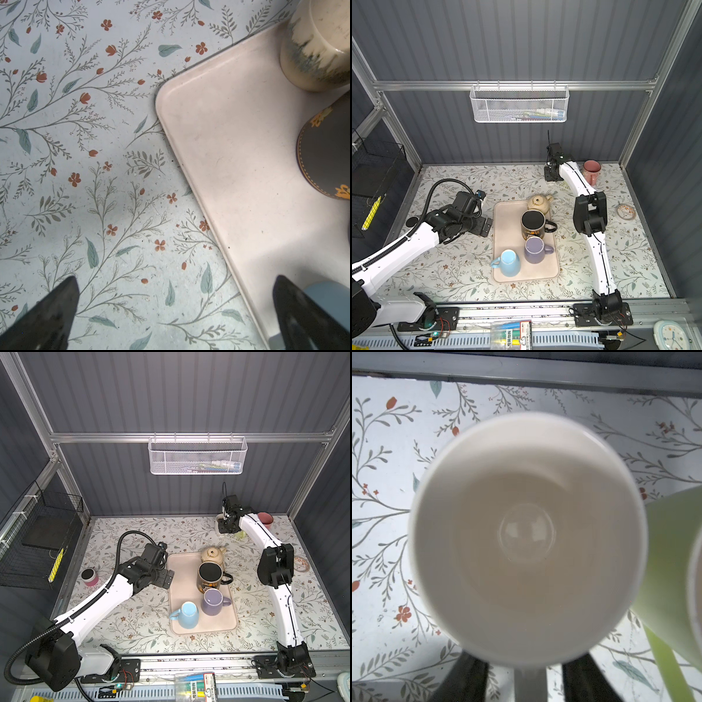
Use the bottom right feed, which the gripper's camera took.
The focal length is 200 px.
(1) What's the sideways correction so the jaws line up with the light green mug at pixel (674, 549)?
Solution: Best guess: 0.055 m right.
